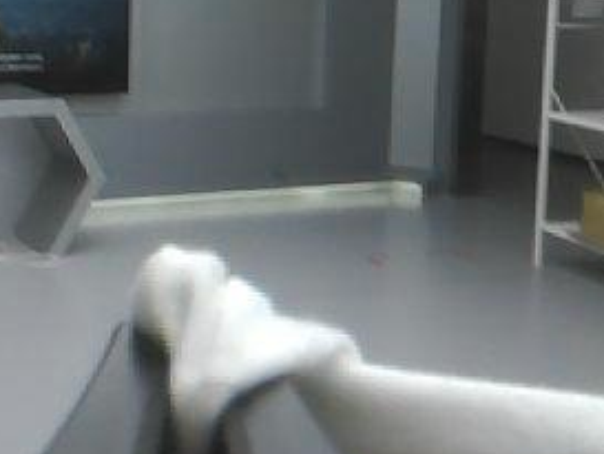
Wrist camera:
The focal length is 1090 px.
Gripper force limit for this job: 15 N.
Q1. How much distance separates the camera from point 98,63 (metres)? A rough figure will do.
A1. Looks like 4.3 m.

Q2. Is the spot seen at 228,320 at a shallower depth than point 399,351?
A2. Yes.

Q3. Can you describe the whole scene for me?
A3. A bunched white, cloth-like item fills the lower part of the view, in front of a smooth grey floor. Behind it are a grey wall with a pale strip along its base, a grey angular frame and a dark panel on the left, and a white shelving rack on the right. The picture is rather blurry.

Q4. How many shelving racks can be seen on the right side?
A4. One

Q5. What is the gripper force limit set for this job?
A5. The gripper force limit is 15 N.

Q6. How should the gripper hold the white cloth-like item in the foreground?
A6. Gently, by a fold

